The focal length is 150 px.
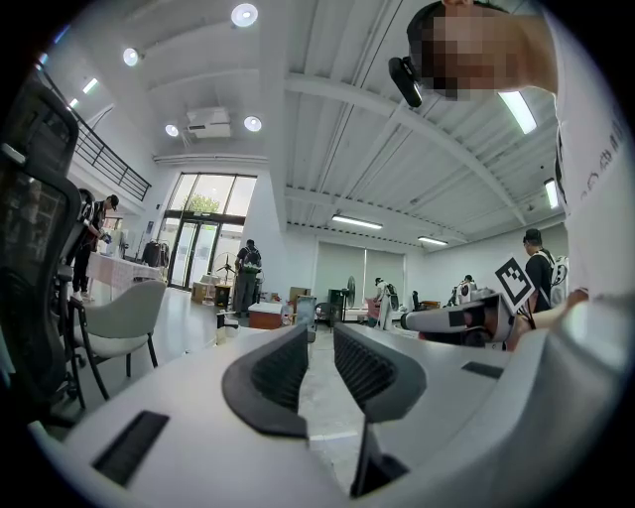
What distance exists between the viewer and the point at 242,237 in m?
4.134

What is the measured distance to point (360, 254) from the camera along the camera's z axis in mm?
4974

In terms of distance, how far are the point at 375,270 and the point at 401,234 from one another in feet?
4.868

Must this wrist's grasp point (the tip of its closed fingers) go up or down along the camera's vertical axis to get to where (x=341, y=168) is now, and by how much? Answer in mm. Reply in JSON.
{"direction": "up", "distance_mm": 1313}

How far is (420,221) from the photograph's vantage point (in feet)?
10.546

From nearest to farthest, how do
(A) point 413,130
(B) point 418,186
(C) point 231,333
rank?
(C) point 231,333 → (A) point 413,130 → (B) point 418,186

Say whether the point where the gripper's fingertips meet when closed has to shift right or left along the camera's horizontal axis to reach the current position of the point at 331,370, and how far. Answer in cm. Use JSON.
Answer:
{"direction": "right", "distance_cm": 17.8}

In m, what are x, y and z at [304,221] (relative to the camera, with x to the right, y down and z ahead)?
(-0.393, -0.887, 4.235)

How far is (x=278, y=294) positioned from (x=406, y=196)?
152.46 inches

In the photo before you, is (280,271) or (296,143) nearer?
(296,143)

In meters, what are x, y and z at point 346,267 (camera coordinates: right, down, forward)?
(0.935, 0.479, 4.768)

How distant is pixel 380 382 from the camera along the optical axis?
0.187 feet

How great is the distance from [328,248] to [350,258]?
0.805 metres

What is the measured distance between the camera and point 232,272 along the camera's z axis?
12.310 feet

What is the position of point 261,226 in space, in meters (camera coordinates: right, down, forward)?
(-1.697, -0.781, 4.327)

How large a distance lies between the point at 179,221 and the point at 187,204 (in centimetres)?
65.8

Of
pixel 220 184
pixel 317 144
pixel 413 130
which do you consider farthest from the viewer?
pixel 220 184

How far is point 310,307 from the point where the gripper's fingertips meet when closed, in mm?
3824

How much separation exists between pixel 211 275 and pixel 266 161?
399.5 centimetres

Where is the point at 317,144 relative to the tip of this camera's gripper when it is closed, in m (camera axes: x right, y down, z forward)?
(-0.005, -1.439, 1.566)

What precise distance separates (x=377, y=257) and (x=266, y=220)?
3.929 metres

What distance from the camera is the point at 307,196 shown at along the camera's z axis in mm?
2690

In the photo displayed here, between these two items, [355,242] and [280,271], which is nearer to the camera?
[280,271]

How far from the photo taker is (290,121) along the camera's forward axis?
4.368ft

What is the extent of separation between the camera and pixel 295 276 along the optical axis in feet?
14.040

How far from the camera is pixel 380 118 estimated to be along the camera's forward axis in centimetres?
120.4

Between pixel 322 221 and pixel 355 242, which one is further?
pixel 355 242
